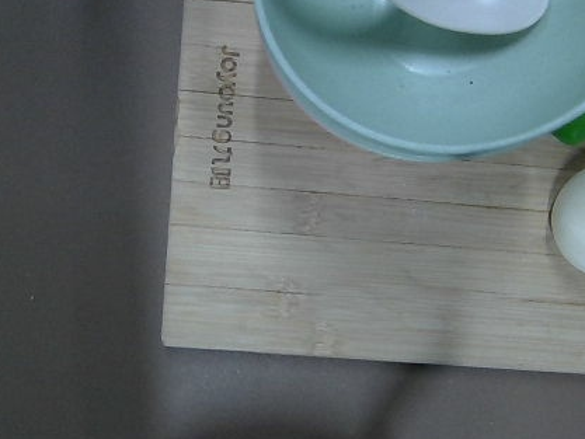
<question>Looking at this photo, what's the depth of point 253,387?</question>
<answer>35.5cm</answer>
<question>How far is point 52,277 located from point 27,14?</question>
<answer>13.4cm</answer>
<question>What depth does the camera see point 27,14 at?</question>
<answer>31.6cm</answer>
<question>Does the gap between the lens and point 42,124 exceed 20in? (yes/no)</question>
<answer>no</answer>
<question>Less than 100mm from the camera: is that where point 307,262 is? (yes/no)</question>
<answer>no</answer>
